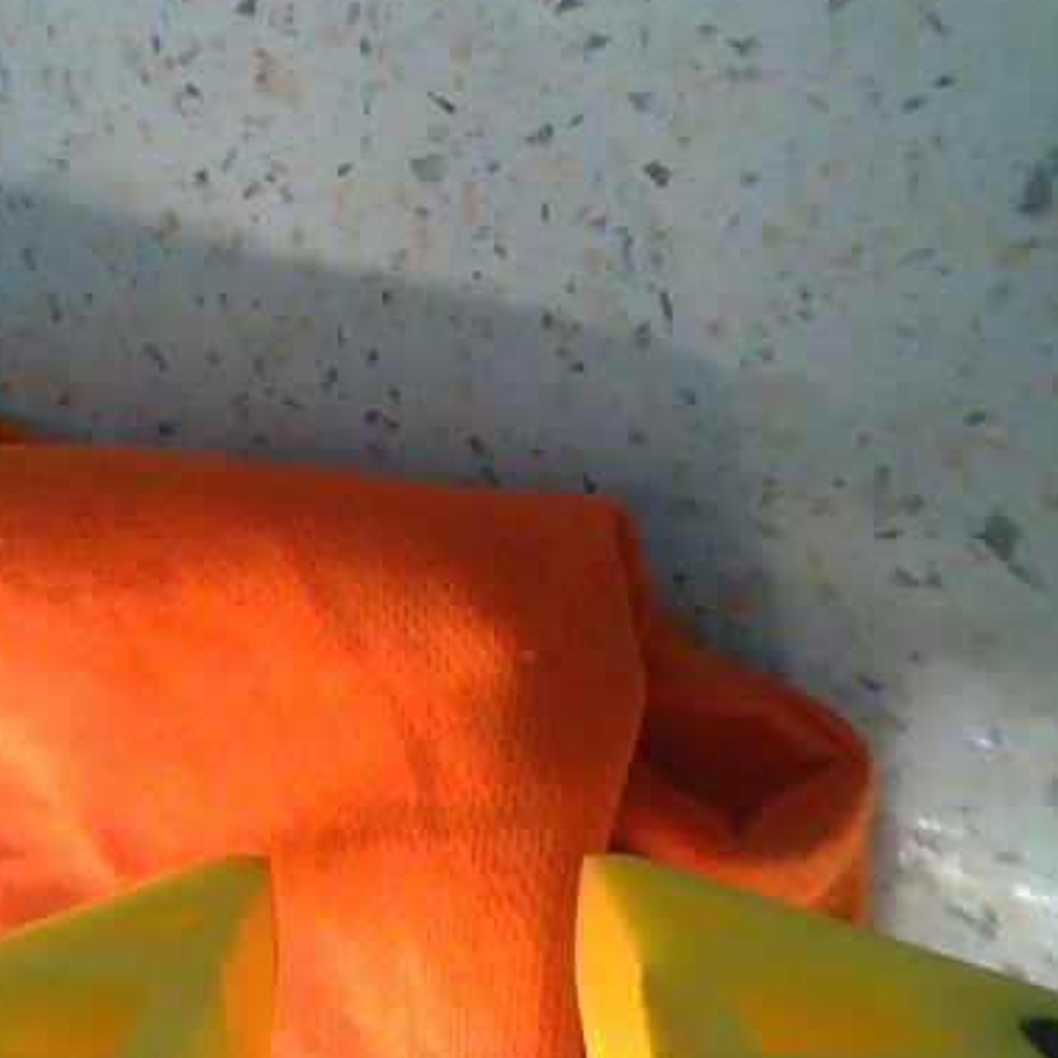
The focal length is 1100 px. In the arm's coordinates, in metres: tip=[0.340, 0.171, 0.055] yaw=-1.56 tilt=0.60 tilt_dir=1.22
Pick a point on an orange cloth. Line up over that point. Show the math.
Orange cloth: at (4, 676)
Where the gripper would land: (524, 813)
Offset right in the picture ≈ -0.075 m
Offset up in the picture ≈ -0.001 m
Picture right, in the arm's axes = (cos(yaw), sin(yaw)) = (cos(-1.56), sin(-1.56)) = (0.011, -1.000)
Picture up, in the arm's axes = (-sin(yaw), cos(yaw)) = (1.000, 0.011)
Move = offset right * picture right + offset up * picture up = -0.075 * (0.011, -1.000) + (-0.001) * (1.000, 0.011) = (-0.002, 0.075) m
New position = tip + move = (0.340, 0.171) + (-0.002, 0.075) = (0.338, 0.246) m
Distance to move = sqrt((-0.002)^2 + 0.075^2) = 0.075 m
Already lined up (within 0.02 m)? 0.075 >= 0.02, so no
